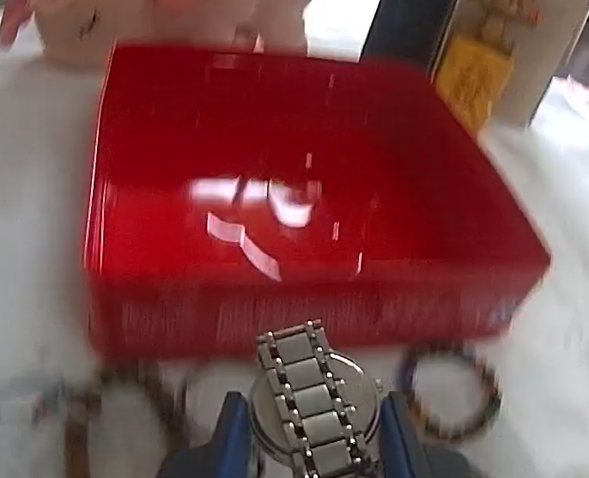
Work out how far the red box seen at (x=304, y=200) is from the camera's viewpoint. Answer: approx. 36.8 centimeters
Work out how far the silver watch seen at (x=318, y=432) is from the camera's viewpoint. Answer: approx. 10.5 centimeters
Work out how far pixel (x=548, y=404) is from the camera's viewpoint. Answer: approx. 28.1 centimeters
Work out how far pixel (x=514, y=308) is from the camera's viewpoint. Answer: approx. 28.8 centimeters
Work out how far pixel (x=158, y=418) is from the camera's viewpoint. Answer: approx. 23.2 centimeters
Work out how far pixel (x=48, y=57) is from the camera's viewpoint. Answer: approx. 44.4 centimeters
